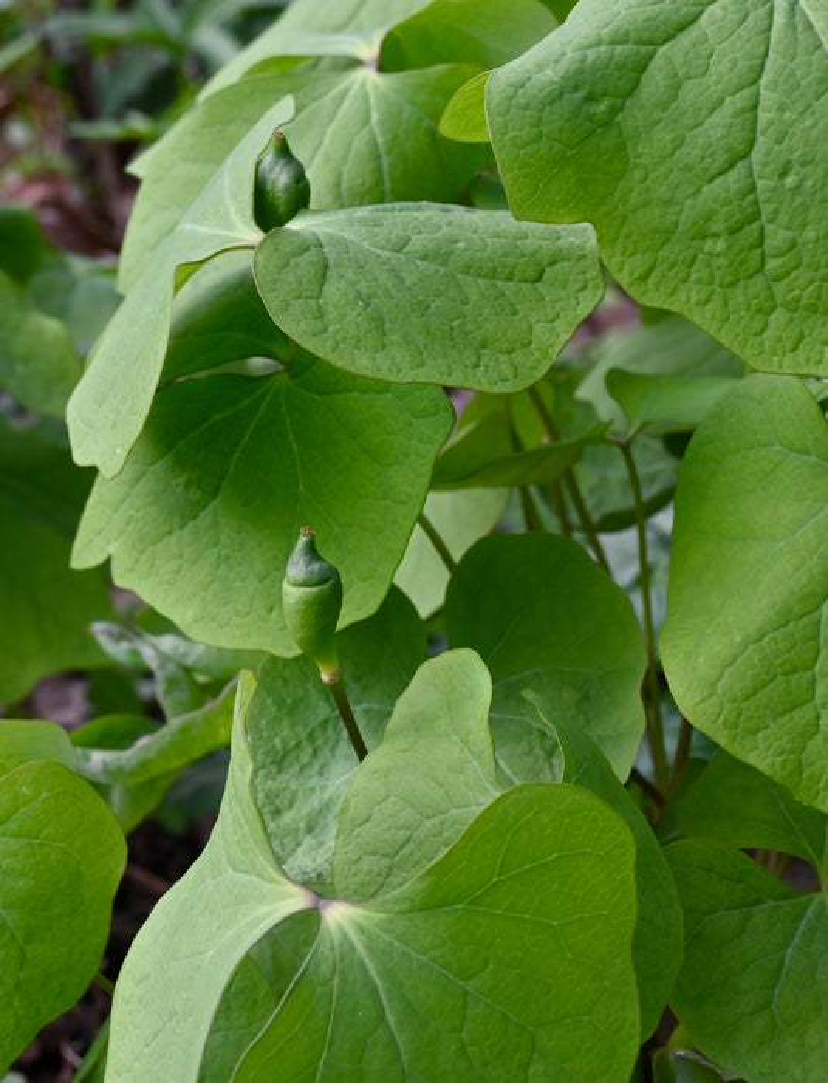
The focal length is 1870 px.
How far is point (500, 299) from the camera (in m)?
0.34
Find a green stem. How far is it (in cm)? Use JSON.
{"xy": [649, 624], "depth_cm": 42.8}
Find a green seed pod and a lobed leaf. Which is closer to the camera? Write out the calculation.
Green seed pod: pixel (313, 602), depth ≈ 32.3 cm
Lobed leaf: pixel (262, 497), depth ≈ 37.3 cm
Comparison: 32.3 < 37.3
Closer to the camera: green seed pod
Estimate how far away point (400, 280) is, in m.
0.33
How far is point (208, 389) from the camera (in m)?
0.38
